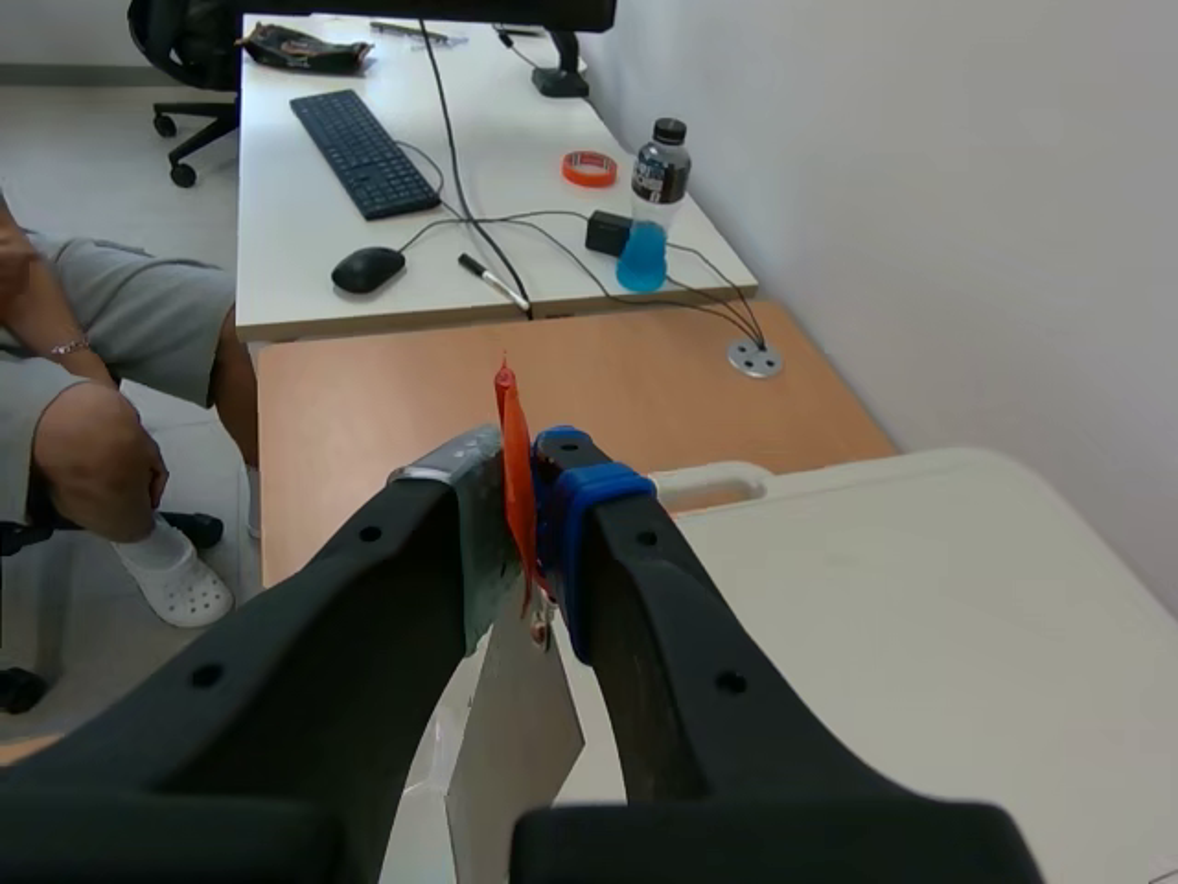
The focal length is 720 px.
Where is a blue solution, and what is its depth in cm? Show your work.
Position in the image: (645, 256)
Edges: (642, 221), (642, 291)
Size in the image = 291 - 221 = 70 px
Physical size ≈ 9.1 cm
Distance = focal length · physical size / size in the image = 720 · 9.1 / 70 = 93.6 cm
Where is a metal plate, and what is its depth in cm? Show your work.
Position in the image: (750, 360)
Edges: (727, 353), (782, 365)
Size in the image = √((782 - 727)² + (365 - 353)²) = 56 px
Physical size ≈ 7.2 cm
Distance = focal length · physical size / size in the image = 720 · 7.2 / 56 = 92.6 cm
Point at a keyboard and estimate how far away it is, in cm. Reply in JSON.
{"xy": [374, 170], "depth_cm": 105.2}
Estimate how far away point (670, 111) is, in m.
1.217
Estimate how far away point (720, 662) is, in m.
0.068
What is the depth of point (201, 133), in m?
2.159
